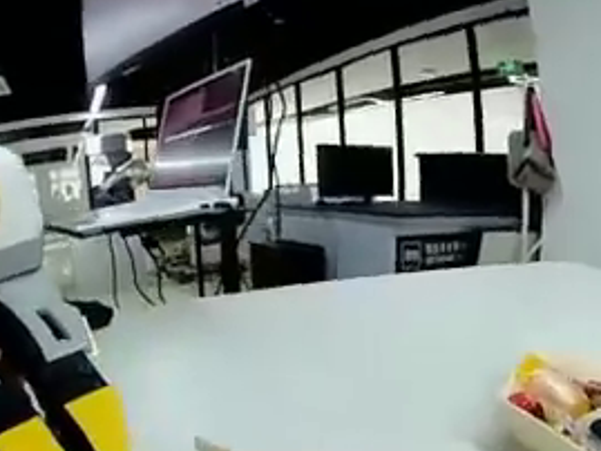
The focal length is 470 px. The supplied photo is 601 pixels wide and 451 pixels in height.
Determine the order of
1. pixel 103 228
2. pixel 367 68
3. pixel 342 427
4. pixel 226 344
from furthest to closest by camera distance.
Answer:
pixel 367 68 → pixel 103 228 → pixel 226 344 → pixel 342 427

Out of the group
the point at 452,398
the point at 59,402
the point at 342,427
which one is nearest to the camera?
the point at 59,402

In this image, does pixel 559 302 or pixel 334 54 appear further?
pixel 334 54

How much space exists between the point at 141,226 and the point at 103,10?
0.590 m

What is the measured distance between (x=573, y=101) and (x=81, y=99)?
17.624ft

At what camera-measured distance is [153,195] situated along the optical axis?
0.979 m

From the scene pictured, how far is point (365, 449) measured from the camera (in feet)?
0.864

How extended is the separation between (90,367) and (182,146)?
2.593ft

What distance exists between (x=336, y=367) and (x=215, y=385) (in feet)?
0.352

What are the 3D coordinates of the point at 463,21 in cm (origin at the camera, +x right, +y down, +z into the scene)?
(142.0, -182.8, 363.9)

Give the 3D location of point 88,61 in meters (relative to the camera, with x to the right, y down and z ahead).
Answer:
(-0.473, -0.422, 1.002)

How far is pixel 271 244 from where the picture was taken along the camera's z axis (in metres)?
2.764

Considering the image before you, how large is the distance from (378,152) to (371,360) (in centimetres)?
281.8

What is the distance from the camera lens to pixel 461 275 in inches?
32.63

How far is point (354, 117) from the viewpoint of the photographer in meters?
5.008

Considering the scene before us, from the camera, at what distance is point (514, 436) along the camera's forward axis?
252 millimetres

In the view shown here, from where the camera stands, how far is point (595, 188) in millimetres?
2251

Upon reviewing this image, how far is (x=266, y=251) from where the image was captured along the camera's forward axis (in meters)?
2.743

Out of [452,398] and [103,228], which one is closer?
[452,398]

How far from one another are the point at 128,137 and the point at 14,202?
585.5 cm

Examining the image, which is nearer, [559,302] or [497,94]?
[559,302]

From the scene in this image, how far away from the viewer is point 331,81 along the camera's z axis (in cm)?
522.9

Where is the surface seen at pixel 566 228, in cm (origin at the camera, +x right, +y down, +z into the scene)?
(151.5, -8.1, 240.3)
